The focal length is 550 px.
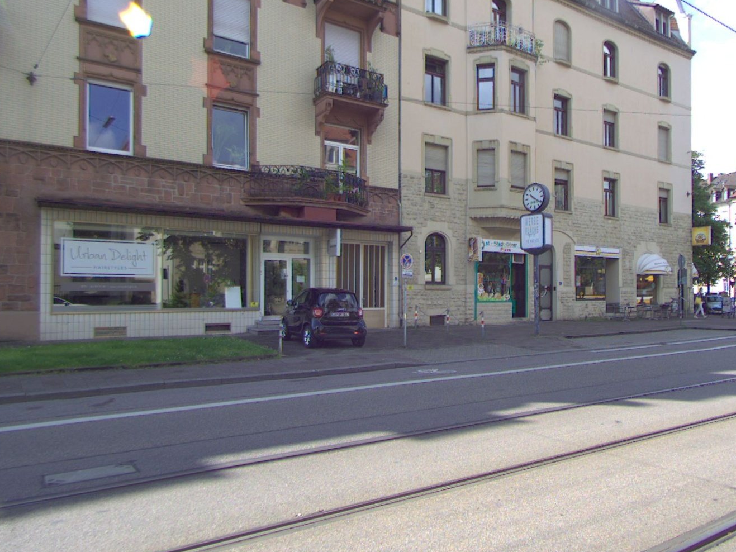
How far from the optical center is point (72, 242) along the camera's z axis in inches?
608

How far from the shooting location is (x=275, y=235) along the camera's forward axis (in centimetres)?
1913

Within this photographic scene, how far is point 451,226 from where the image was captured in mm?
22413

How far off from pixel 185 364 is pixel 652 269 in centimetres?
2562

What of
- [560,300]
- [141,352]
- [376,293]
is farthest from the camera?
[560,300]

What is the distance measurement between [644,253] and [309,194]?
65.5 feet

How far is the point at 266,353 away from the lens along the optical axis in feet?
40.9

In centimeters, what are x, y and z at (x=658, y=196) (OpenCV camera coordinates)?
(1691, -444, 3112)

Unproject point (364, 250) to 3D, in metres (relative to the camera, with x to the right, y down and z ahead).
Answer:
(-0.12, -0.91, 20.55)

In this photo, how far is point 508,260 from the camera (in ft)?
80.9

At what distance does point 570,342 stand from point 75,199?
572 inches

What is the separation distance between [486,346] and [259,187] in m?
8.75

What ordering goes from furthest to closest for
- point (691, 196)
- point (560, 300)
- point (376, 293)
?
point (691, 196)
point (560, 300)
point (376, 293)

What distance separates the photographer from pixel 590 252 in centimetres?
2701

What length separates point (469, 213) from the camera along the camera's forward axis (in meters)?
22.7

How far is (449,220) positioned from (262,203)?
25.9 feet

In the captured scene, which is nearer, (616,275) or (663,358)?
(663,358)

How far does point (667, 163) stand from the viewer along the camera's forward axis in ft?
102

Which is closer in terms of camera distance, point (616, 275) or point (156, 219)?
point (156, 219)

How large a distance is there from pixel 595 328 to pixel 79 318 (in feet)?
56.7

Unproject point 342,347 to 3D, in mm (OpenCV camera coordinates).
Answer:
(-621, 1732, 13800)

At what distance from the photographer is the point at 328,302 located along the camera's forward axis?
48.2 ft
